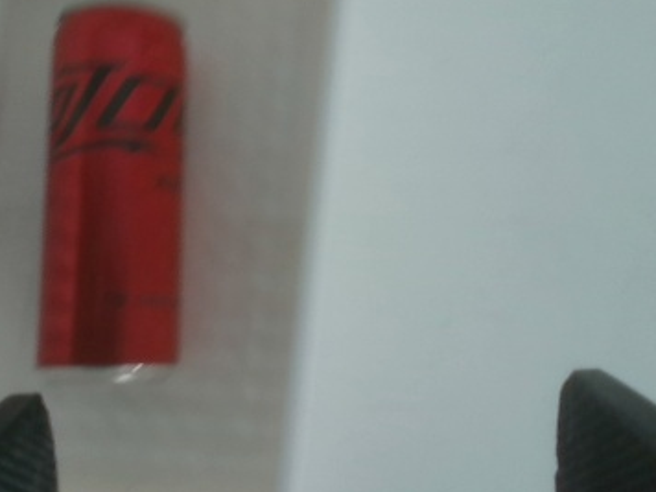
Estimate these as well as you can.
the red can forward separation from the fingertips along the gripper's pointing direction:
194 millimeters
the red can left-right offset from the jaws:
67 millimeters to the left
